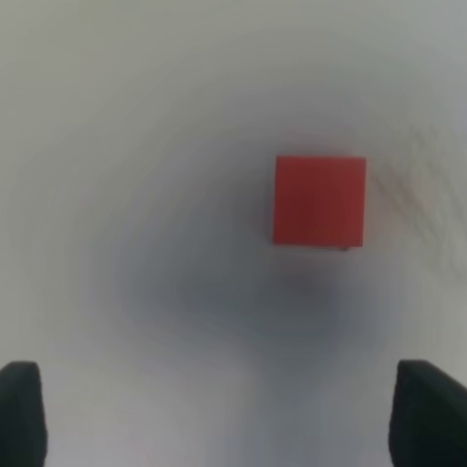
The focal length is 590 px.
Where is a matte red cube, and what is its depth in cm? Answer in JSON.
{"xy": [320, 200], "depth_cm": 27.0}
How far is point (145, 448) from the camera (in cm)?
32.1
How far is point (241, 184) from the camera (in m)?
0.32
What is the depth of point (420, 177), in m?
0.31
